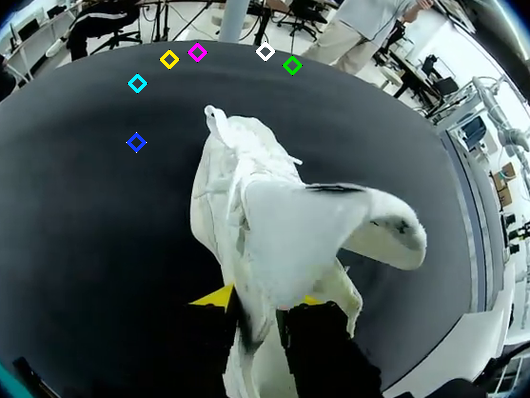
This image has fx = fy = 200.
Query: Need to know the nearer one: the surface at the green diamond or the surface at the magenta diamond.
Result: the surface at the magenta diamond
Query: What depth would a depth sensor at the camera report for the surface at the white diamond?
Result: 13.8 inches
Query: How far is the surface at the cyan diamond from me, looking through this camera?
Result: 9.1 inches
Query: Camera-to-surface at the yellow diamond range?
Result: 10.6 inches
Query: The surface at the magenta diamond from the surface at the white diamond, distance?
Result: 5.7 inches
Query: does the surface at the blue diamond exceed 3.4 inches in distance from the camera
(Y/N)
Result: Y
